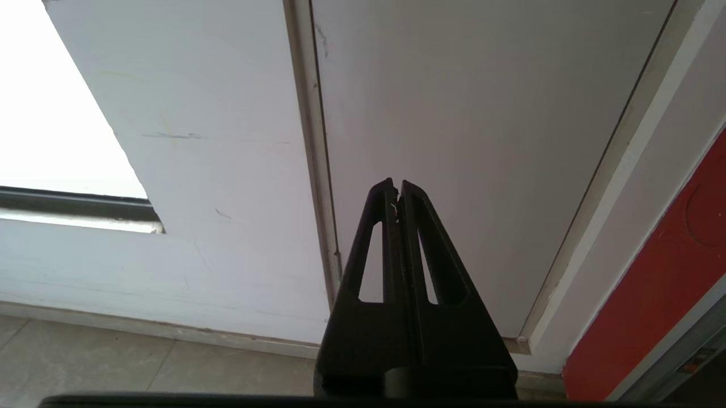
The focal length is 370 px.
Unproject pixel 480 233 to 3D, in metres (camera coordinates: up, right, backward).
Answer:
(-0.051, 0.256, -0.813)

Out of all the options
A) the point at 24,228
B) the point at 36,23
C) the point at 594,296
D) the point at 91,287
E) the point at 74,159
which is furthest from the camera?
the point at 91,287

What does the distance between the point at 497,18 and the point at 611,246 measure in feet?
1.657

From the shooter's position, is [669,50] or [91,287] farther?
[91,287]

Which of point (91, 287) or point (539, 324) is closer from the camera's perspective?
point (539, 324)

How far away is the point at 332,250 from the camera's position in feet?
3.041

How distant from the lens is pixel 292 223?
0.847 m

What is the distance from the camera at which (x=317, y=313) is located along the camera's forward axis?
3.546 ft

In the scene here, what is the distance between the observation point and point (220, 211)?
2.820ft

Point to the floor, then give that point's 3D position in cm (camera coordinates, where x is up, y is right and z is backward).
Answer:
(142, 369), at (-53.5, -73.9, -124.3)

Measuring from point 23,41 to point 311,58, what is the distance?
59.3 centimetres

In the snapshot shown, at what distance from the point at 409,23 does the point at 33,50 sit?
749 millimetres

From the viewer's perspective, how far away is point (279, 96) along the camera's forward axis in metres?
0.641

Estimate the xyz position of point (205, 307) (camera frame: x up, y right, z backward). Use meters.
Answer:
(-0.309, -0.495, -1.165)

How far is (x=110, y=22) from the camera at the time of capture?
60.4 cm

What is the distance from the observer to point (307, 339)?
46.98 inches

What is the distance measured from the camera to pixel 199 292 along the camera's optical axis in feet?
3.636

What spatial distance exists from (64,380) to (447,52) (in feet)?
4.997
